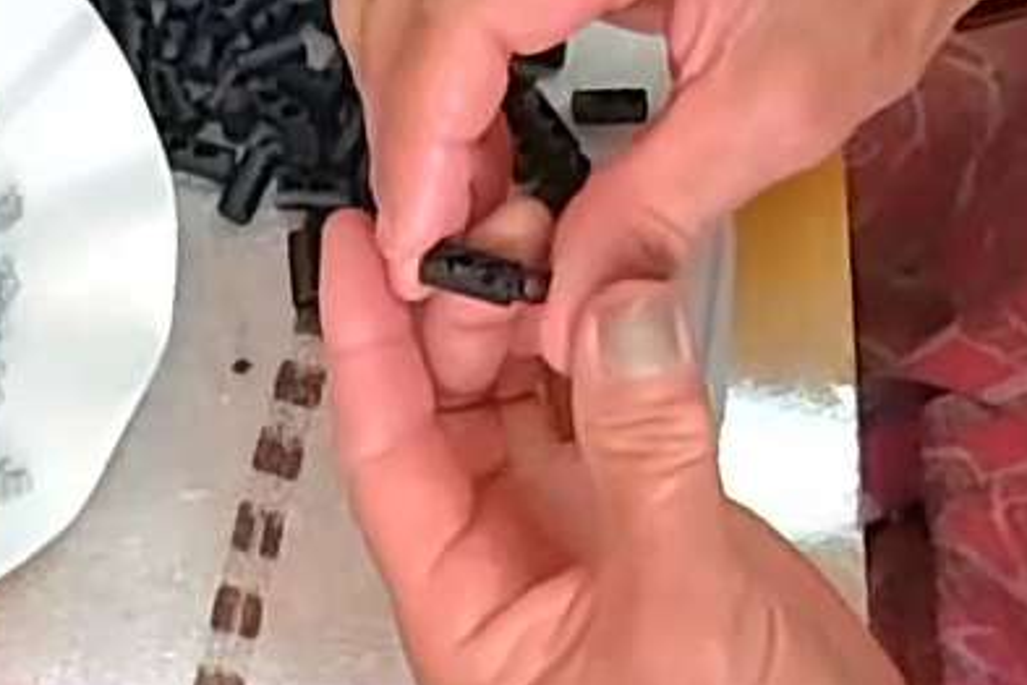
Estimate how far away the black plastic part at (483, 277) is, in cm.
28.8
